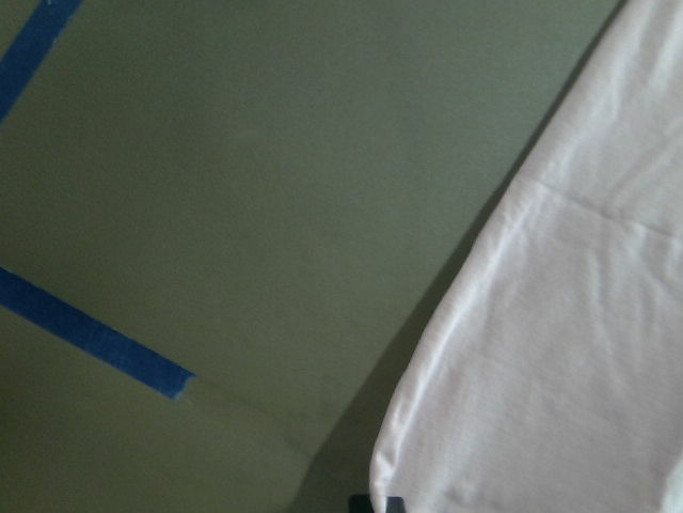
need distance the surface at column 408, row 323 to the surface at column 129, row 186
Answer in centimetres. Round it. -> 10 centimeters
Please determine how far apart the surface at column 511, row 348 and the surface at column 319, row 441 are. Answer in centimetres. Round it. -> 7 centimeters
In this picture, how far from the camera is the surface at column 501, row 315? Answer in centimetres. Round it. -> 17 centimeters
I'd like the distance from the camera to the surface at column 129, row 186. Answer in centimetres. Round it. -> 16 centimeters
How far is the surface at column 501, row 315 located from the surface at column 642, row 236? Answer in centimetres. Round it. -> 6 centimeters
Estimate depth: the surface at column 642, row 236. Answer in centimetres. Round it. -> 18 centimeters
